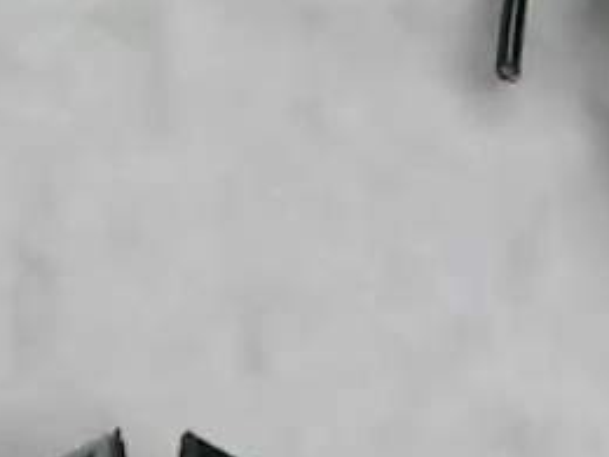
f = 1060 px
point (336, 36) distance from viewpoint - 15.5 centimetres.
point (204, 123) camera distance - 15.4 centimetres.
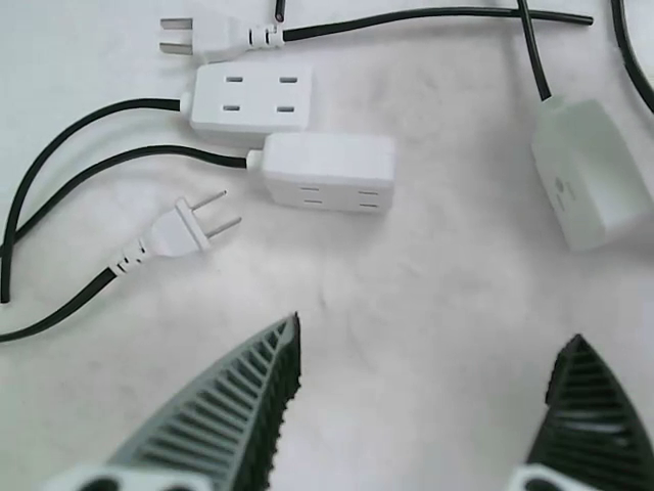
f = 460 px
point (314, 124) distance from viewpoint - 17.4 centimetres.
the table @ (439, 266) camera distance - 17.3 centimetres.
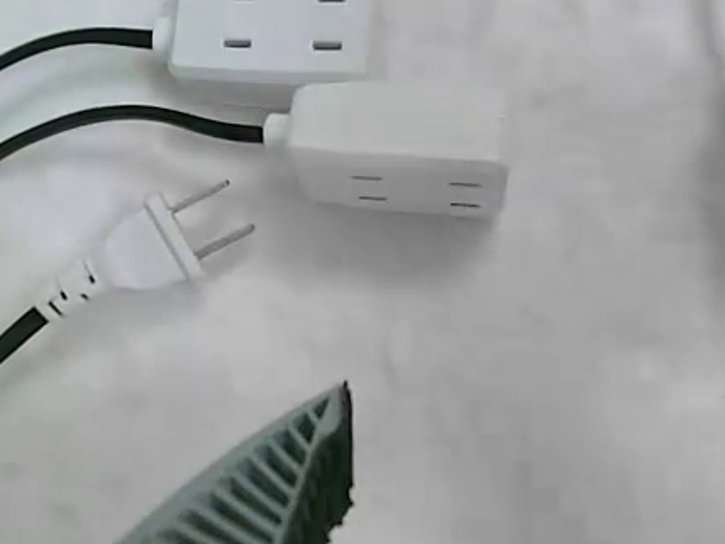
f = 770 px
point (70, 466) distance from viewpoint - 18.2 centimetres.
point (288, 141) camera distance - 15.9 centimetres.
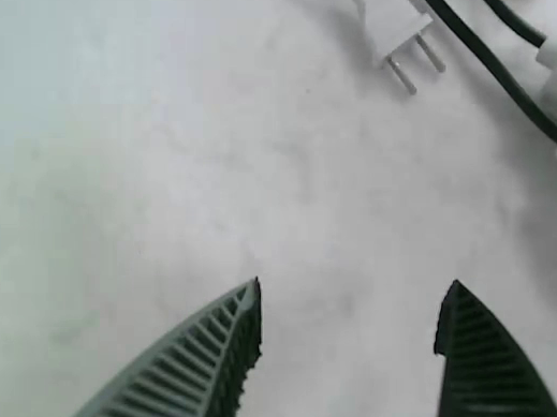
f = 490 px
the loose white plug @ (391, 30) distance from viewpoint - 16.7 centimetres.
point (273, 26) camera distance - 17.7 centimetres.
